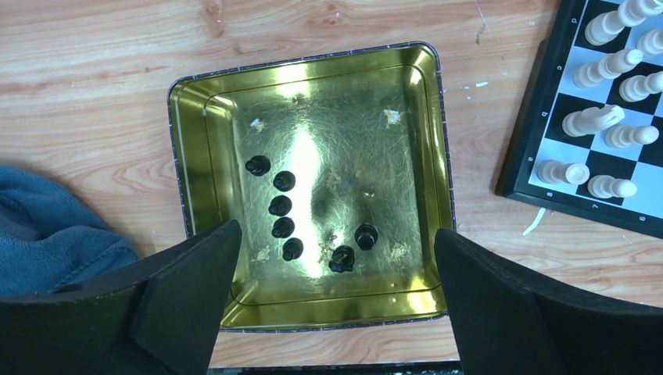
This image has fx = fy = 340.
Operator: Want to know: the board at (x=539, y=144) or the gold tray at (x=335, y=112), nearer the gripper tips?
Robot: That's the gold tray.
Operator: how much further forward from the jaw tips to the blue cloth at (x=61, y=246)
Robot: I'd say 3.6 centimetres.
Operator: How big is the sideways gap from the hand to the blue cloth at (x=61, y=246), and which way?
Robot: That's 19.5 centimetres to the left.
